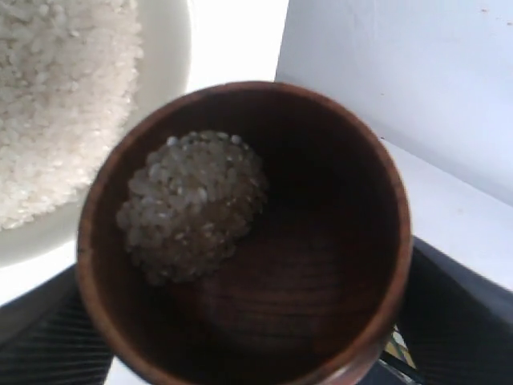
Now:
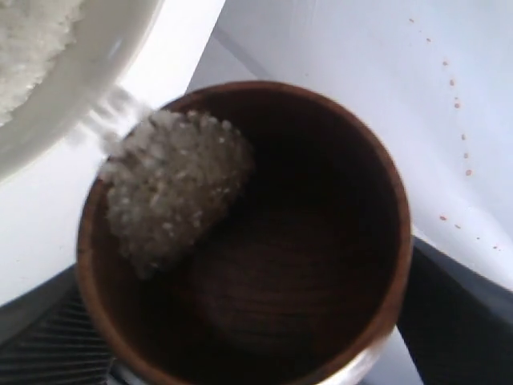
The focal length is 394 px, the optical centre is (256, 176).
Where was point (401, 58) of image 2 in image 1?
[484, 51]
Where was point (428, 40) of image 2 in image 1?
[509, 25]
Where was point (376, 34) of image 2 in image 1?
[449, 36]
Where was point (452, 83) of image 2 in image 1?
out of view
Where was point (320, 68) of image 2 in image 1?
[398, 85]
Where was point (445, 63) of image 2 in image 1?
out of view
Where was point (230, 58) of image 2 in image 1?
hidden
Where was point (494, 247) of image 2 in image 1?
out of view
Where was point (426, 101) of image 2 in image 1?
out of view
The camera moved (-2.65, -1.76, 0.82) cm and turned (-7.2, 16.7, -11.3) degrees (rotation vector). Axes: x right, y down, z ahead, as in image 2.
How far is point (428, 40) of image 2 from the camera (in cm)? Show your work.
Match in image 1: (509, 25)
Lens distortion: small
With the camera's turn undone = (509, 25) rotated by (7.2, -16.7, 11.3) degrees = (403, 29)
Parallax in x = 403 - 428 = -25 px
Pixels from centre = 403 - 256 = 147 px
Depth = (focal length * move right - pixels from centre * move ahead) / parallax = (394 * (-2.65) - 147 * 0.82) / (-25) = (-1044.1 - 120.54) / (-25) = -1164.64 / (-25) = 46.6 cm
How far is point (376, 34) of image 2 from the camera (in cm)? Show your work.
Match in image 1: (449, 36)
Lens distortion: small
With the camera's turn undone = (449, 36) rotated by (7.2, -16.7, 11.3) degrees = (353, 23)
Parallax in x = 353 - 376 = -23 px
Pixels from centre = 353 - 256 = 97 px
Depth = (focal length * move right - pixels from centre * move ahead) / parallax = (394 * (-2.65) - 97 * 0.82) / (-23) = (-1044.1 - 79.54) / (-23) = -1123.64 / (-23) = 48.9 cm
